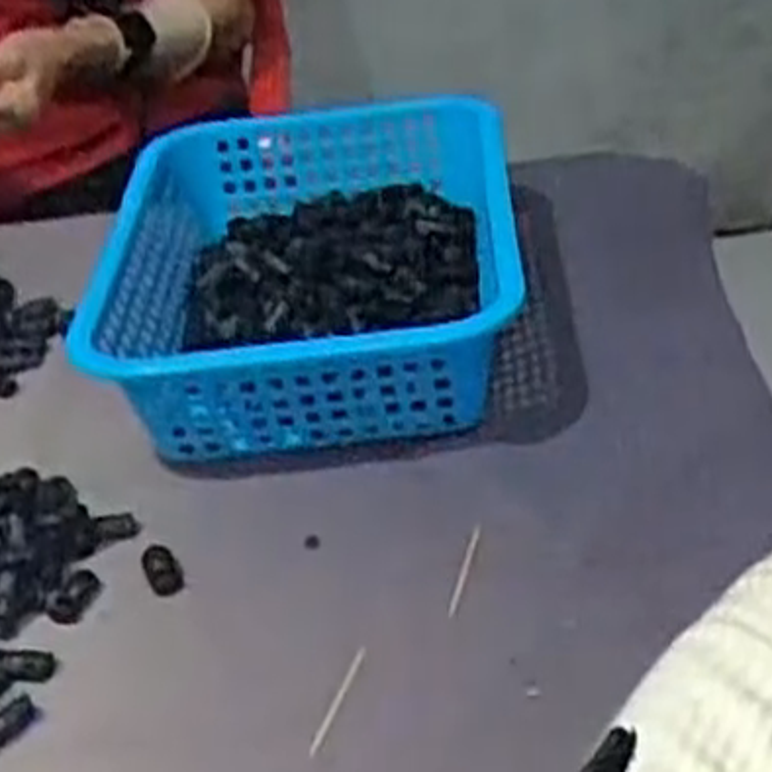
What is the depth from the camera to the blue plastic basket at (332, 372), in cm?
77.5
